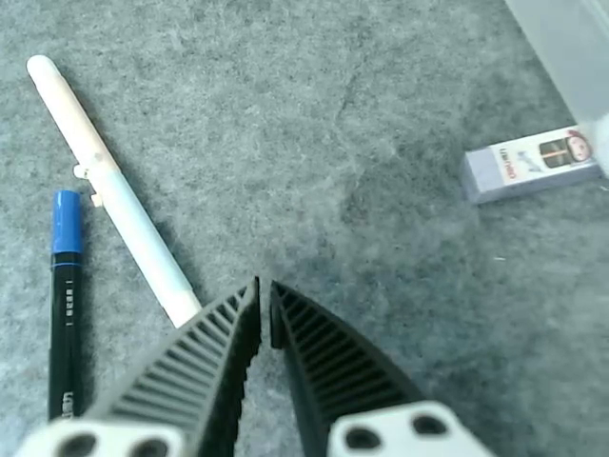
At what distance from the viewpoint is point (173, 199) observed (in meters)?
0.173

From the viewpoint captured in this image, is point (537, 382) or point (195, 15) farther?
point (195, 15)

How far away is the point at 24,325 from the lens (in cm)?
16.8

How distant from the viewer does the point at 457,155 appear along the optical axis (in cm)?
16.1

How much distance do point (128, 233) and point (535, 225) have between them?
0.485ft

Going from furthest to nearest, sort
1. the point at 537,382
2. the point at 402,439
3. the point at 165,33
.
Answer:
the point at 165,33 > the point at 537,382 > the point at 402,439

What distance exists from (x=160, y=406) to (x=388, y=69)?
14.7 centimetres

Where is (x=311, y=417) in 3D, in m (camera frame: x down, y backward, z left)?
(0.035, -0.082, -0.002)

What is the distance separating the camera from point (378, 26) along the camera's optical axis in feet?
0.585

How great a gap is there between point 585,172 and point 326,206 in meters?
0.090

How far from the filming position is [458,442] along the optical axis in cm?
7.0

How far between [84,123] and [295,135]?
0.290 ft

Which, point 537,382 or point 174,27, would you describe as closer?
point 537,382

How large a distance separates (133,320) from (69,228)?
0.146ft

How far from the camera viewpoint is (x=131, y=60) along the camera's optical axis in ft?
0.625

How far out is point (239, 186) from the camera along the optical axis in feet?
0.559

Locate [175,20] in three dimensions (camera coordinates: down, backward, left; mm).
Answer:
(-94, -193, 57)

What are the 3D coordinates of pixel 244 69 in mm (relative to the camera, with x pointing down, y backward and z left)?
(-68, -182, 25)

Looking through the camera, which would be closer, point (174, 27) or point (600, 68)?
point (600, 68)

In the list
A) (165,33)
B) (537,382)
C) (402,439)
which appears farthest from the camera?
(165,33)

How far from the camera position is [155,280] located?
15.7 cm

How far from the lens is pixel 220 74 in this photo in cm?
18.3

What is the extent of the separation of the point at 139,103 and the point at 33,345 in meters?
0.106
